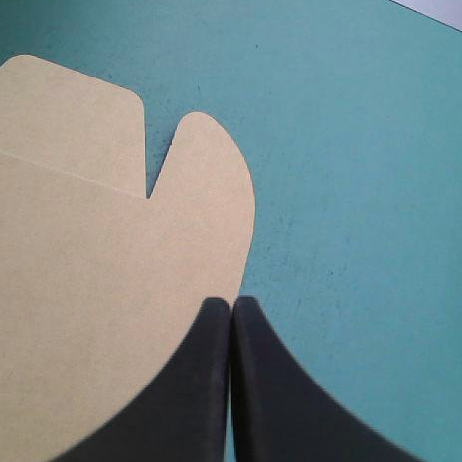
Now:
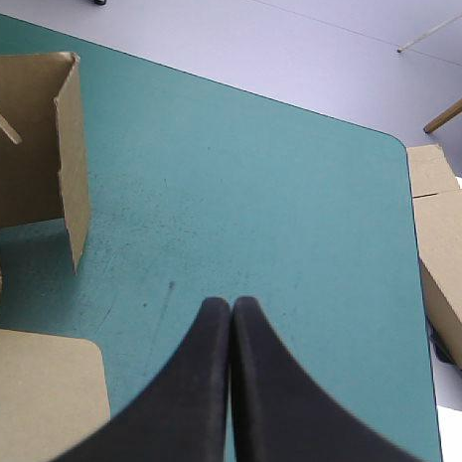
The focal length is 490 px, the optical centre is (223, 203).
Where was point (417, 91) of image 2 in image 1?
out of view
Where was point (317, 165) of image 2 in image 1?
[391, 78]
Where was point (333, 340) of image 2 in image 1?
[385, 308]
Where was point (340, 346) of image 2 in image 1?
[392, 315]
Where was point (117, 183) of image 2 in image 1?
[137, 88]
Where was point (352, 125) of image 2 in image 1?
[440, 24]
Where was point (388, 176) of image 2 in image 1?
out of view
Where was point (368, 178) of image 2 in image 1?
[451, 100]
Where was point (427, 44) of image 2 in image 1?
out of view
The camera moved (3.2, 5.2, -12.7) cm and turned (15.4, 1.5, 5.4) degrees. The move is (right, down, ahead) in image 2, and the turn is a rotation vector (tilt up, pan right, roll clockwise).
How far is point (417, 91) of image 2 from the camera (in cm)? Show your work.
In image 1: out of view, so can't triangulate
Depth by eye ≈ 251.2 cm
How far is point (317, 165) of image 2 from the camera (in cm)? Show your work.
In image 1: (391, 78)
Lens distortion: small
Without the rotation = (391, 78) rotated by (-15.4, -1.5, -5.4) degrees = (365, 199)
Disparity in x = 365 - 317 = 48 px
Pixels from centre = 365 - 223 = 142 px
Depth = (focal length × move right - pixels from centre × move ahead) / disparity = (490 × 3.2 - 142 × (-12.7)) / 48 = (1568 - (-1803.4)) / 48 = 3371.4 / 48 = 70.2 cm
